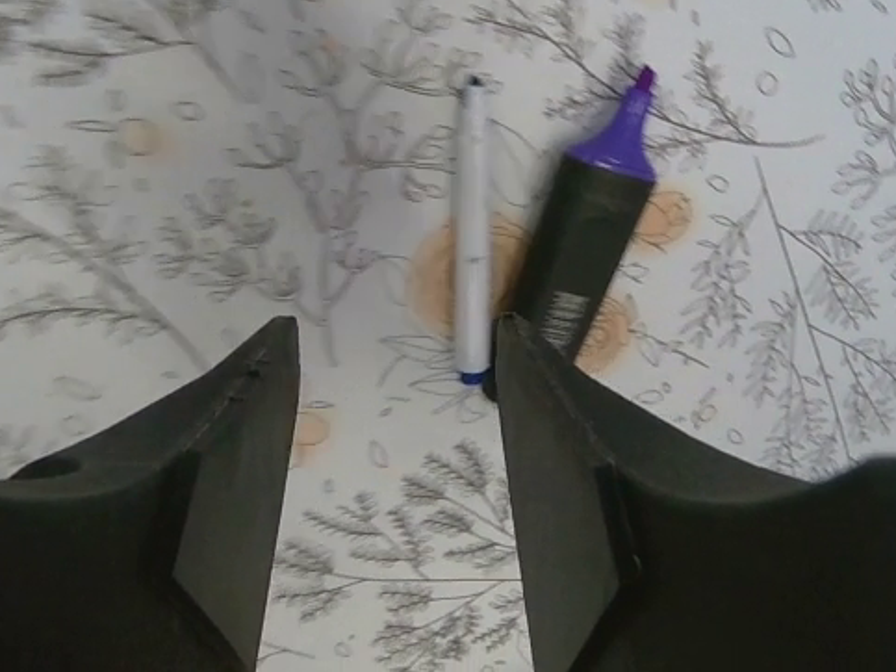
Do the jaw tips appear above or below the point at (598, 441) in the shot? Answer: Above
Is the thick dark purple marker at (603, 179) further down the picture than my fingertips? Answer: No
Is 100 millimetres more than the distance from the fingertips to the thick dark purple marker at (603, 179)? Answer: Yes
